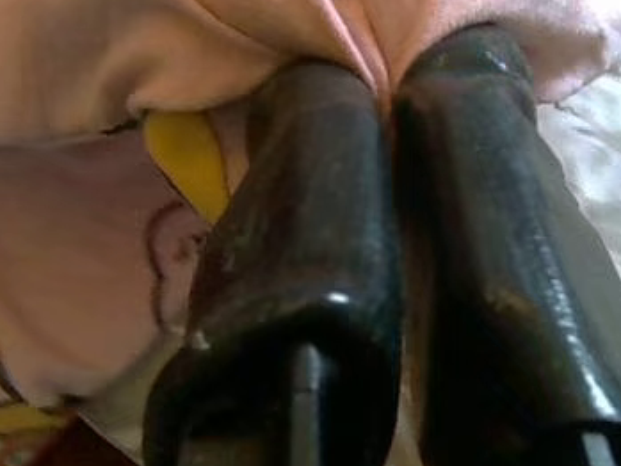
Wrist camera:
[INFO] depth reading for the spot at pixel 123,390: 14.3 inches
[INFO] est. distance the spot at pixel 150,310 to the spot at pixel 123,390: 2.0 inches
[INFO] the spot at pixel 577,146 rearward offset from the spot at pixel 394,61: 11.9 inches
